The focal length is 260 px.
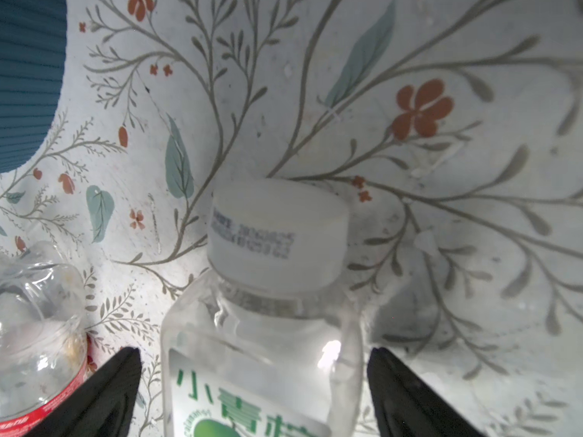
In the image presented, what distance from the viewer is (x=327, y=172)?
0.093 meters

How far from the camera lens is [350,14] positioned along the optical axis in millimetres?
78

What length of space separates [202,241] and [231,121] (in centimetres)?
5.2

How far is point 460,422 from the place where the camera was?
0.067 metres

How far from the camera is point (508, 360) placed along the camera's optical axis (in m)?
0.098

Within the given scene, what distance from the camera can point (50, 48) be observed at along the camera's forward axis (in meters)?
0.098

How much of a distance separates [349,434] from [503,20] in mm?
148

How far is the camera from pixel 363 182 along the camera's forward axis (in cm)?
9.1

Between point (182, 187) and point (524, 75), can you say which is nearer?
point (524, 75)

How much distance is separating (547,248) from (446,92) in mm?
51

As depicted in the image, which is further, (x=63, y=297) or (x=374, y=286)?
(x=63, y=297)

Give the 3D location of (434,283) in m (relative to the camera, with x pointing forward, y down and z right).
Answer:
(0.096, 0.021, 0.047)

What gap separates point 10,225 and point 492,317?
10.36 inches

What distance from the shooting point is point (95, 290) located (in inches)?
5.74

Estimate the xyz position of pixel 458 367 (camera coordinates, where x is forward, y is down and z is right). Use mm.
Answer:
(103, 50, 58)

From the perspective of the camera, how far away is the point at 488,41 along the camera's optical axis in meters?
0.074
